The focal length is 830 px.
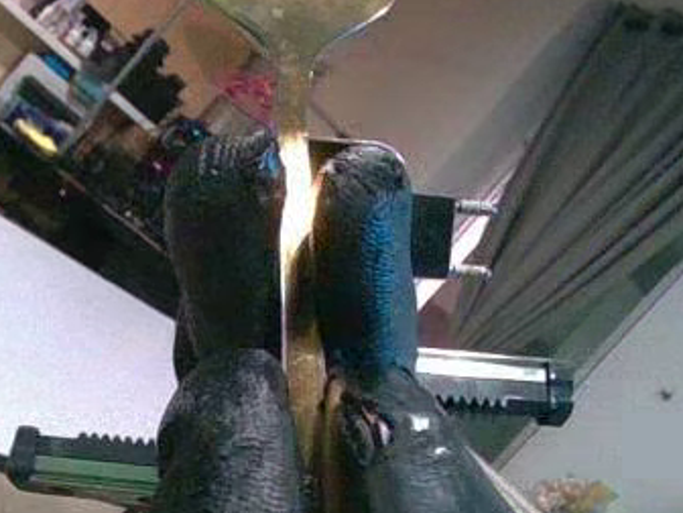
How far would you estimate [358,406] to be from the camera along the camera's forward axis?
0.08 metres

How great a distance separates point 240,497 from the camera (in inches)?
2.51

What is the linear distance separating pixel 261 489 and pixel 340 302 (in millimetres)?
35

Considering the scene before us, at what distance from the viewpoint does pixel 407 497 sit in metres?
0.07

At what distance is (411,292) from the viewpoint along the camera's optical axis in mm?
100

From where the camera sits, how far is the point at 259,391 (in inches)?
3.17

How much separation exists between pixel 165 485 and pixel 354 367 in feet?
0.11

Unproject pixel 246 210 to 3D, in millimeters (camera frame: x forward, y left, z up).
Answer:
(98, 11, 5)

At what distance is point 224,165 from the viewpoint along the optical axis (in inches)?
3.89

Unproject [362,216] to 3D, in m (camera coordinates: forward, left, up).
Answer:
(0.099, -0.002, 0.005)

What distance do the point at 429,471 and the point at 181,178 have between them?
49mm

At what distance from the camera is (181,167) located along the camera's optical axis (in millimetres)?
101

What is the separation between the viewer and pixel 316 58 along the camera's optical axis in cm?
12.5

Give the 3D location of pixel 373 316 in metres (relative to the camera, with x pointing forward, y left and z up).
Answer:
(0.096, -0.003, -0.007)

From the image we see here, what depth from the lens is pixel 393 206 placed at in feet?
0.33
